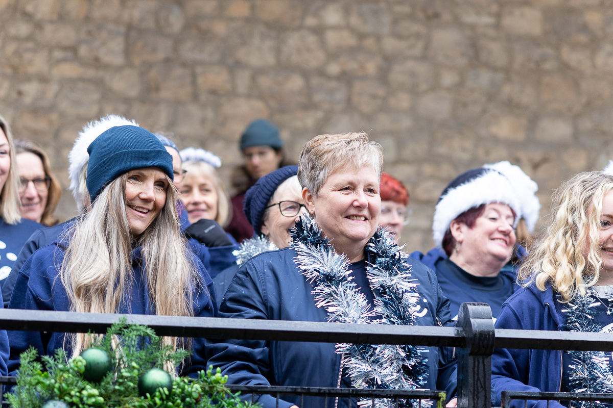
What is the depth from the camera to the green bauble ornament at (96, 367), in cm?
508.2
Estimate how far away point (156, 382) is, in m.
5.092
